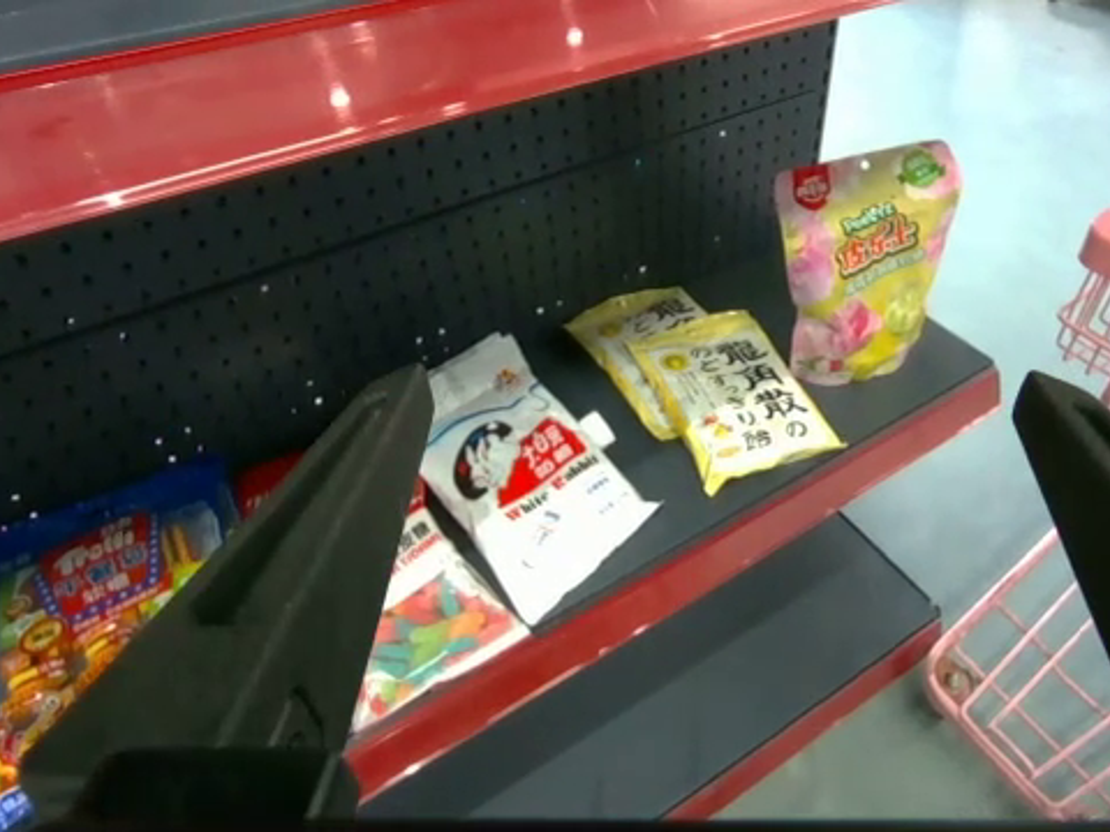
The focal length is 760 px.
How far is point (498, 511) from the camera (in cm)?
57.4
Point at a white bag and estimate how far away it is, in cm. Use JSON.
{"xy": [530, 472], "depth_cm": 59.6}
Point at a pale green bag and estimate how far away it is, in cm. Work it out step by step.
Position in the image: (863, 227)
Opposite edges: (865, 153), (885, 374)
Apparent size = sqrt((885 - 865)^2 + (374 - 153)^2) = 222 px
Actual size: about 20.2 cm
Depth = focal length * actual size / apparent size = 760 * 20.2 / 222 = 69.2 cm
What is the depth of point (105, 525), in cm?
57.0
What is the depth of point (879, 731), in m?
0.961
